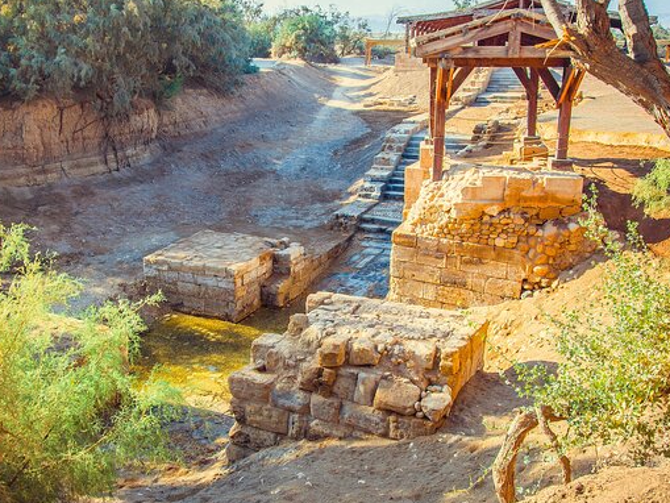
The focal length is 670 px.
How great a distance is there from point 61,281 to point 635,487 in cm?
411

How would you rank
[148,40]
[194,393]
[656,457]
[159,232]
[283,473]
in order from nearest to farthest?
[656,457] < [283,473] < [194,393] < [159,232] < [148,40]

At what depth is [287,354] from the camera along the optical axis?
689 centimetres

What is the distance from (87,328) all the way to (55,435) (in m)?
1.54

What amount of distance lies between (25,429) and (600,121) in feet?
48.9

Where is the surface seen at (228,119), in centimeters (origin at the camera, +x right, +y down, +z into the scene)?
(-356, -441, 2223)

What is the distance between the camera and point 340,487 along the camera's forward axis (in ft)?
17.5

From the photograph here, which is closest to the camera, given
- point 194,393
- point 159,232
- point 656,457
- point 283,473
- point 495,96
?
point 656,457

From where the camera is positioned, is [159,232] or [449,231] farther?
[159,232]

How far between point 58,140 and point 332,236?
7379 mm

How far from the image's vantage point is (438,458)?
5591 mm

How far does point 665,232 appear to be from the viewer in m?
9.25

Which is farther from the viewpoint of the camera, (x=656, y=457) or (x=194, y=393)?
(x=194, y=393)

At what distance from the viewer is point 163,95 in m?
19.6

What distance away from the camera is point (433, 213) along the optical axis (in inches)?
402

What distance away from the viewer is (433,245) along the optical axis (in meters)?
10.1

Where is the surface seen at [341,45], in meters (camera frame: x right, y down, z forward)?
(0.42, -13.59, 44.17)

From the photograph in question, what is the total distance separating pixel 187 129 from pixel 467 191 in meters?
13.0

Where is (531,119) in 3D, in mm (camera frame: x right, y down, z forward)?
(4124, -2784, 14198)

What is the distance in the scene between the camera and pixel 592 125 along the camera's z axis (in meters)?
15.4

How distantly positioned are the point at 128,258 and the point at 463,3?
48.4 meters

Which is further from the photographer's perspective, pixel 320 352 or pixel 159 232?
pixel 159 232

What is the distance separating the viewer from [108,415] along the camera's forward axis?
697cm
